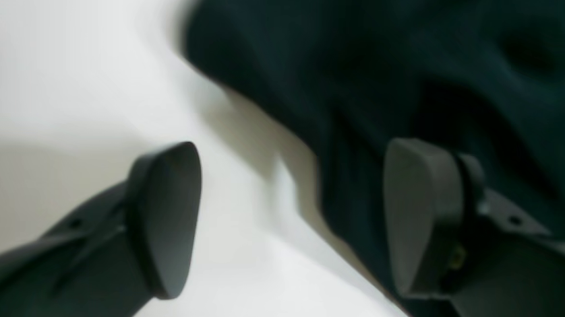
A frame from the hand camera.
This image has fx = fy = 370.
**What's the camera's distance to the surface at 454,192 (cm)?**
~7.6 centimetres

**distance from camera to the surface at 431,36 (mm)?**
~171 millimetres

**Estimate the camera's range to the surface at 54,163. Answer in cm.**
~17.1 centimetres

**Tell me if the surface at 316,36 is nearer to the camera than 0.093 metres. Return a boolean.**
False

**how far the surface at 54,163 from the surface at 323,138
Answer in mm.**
~121 millimetres

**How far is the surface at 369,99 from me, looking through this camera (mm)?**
~164 millimetres

